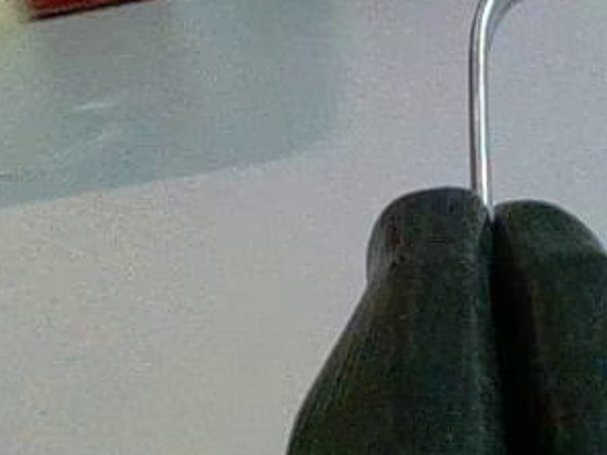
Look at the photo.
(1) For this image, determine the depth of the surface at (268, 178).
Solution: Its depth is about 42.7 cm.
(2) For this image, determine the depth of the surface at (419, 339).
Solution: Its depth is about 6.7 cm.
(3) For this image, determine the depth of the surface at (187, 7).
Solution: Its depth is about 75.6 cm.
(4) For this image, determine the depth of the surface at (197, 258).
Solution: Its depth is about 37.8 cm.
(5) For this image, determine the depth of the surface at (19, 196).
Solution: Its depth is about 47.6 cm.
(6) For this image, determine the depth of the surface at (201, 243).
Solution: Its depth is about 38.8 cm.
